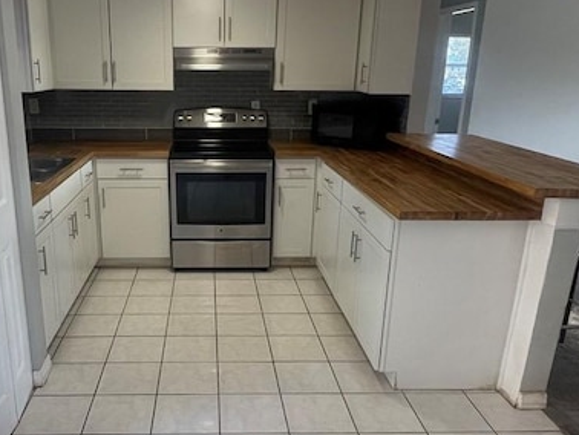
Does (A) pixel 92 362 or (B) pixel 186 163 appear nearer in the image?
(A) pixel 92 362

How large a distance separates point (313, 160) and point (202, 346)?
64.2 inches

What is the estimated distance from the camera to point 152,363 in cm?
263

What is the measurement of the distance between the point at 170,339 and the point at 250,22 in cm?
232

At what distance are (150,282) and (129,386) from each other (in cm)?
133

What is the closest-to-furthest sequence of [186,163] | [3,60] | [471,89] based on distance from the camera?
[3,60] → [186,163] → [471,89]

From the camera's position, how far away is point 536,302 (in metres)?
2.40

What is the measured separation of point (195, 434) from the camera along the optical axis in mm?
2134

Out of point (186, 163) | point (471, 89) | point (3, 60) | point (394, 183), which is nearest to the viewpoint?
point (3, 60)

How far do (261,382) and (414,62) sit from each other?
2.50m

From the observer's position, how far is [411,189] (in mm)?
2756

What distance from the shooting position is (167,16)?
3725 millimetres

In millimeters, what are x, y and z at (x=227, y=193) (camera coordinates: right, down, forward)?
(-454, -168, 3760)

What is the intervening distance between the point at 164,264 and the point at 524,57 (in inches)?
151

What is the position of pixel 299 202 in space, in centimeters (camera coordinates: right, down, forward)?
(6, -10, 392)

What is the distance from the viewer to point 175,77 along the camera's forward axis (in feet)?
13.7

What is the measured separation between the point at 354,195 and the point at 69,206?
166cm

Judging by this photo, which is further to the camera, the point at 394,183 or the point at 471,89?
the point at 471,89

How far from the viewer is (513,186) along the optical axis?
2315mm

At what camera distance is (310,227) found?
13.1ft

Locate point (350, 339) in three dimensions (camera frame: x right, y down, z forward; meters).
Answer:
(0.33, 0.70, 3.05)

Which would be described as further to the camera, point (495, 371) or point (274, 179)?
point (274, 179)

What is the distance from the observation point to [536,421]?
242 centimetres
